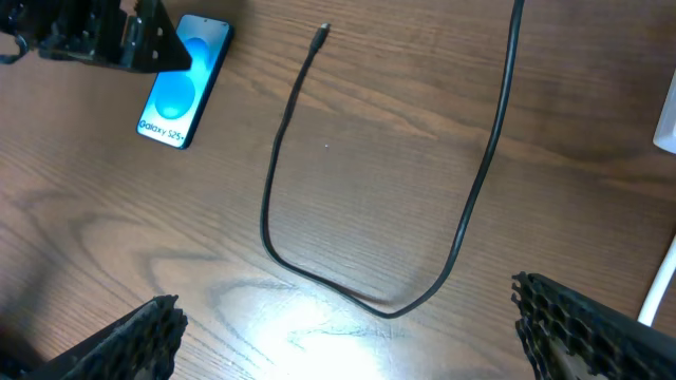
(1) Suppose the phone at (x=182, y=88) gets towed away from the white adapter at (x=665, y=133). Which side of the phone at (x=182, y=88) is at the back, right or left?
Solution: right
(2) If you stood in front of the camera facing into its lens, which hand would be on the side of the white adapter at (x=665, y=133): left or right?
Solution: left
